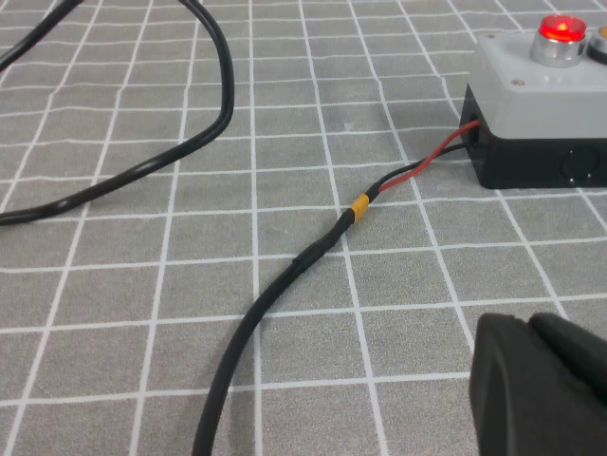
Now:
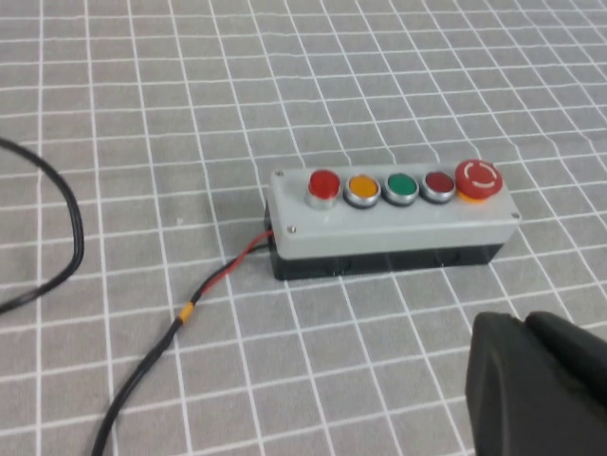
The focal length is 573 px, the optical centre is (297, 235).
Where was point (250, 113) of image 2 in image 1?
[432, 40]
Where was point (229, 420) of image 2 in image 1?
[427, 340]
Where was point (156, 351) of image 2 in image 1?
[321, 246]
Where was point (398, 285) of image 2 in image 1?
out of view
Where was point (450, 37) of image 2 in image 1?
out of view
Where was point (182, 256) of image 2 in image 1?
[351, 158]
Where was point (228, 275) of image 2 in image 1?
[413, 179]
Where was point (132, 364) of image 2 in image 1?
[285, 261]
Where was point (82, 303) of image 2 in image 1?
[225, 197]
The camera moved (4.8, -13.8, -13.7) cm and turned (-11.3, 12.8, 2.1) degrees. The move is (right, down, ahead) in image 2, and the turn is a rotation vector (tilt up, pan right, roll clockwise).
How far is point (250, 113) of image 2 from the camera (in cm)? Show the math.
Same point in image 1: (432, 40)
Lens distortion: small
Without the rotation = (432, 40) rotated by (11.3, -12.8, -2.1) degrees = (298, -93)
Parallax in y = -93 - 113 = -206 px
Pixels from centre = -93 - 235 = -328 px
Depth = (focal length · move down - pixels from centre · move ahead) / parallax = (573 · (-13.8) - (-328) · (-13.7)) / (-206) = (-7907.4 - 4493.6) / (-206) = -12401 / (-206) = 60.2 cm
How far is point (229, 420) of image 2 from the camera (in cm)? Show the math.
Same point in image 1: (427, 340)
Lens distortion: small
Without the rotation = (427, 340) rotated by (11.3, -12.8, -2.1) degrees = (297, 222)
Parallax in y = 222 - 420 = -198 px
Pixels from centre = 222 - 235 = -13 px
Depth = (focal length · move down - pixels from centre · move ahead) / parallax = (573 · (-13.8) - (-13) · (-13.7)) / (-198) = (-7907.4 - 178.1) / (-198) = -8085.5 / (-198) = 40.8 cm
